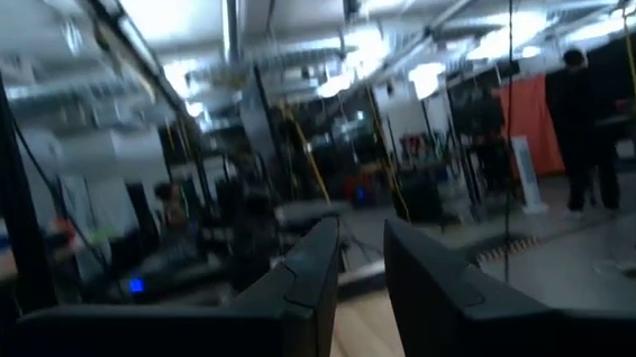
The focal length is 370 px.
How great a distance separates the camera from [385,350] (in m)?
0.549

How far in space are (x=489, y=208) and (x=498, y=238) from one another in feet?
3.696

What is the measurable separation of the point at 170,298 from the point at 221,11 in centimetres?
344.1

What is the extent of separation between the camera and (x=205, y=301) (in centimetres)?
98.0

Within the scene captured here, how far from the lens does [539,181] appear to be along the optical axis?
15.167 feet

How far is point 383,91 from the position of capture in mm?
4926

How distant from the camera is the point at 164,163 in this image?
454.2 cm

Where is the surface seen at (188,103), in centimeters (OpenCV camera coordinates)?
(-162.0, -93.6, 458.1)

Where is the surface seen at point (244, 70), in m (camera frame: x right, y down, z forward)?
(-0.939, -1.389, 4.670)

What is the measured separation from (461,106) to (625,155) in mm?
1701

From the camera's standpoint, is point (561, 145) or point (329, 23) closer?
point (561, 145)

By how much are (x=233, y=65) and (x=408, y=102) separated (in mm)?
2345

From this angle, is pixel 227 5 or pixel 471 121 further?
pixel 471 121

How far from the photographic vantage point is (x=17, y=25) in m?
3.347

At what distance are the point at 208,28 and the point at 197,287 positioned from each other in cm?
360.5

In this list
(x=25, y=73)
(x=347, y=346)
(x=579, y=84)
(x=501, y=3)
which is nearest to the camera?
(x=347, y=346)

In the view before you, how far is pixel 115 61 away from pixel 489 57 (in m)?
4.597

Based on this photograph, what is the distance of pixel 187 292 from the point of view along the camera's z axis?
3.557ft

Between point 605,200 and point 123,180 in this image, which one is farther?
point 123,180

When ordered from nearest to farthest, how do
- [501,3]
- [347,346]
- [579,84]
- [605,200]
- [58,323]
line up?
[58,323] < [347,346] < [579,84] < [605,200] < [501,3]

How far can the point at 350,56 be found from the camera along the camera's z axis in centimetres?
487.9

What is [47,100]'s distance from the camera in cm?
407.5

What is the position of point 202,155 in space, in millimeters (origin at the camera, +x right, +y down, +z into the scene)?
(-1432, -289, 4580)
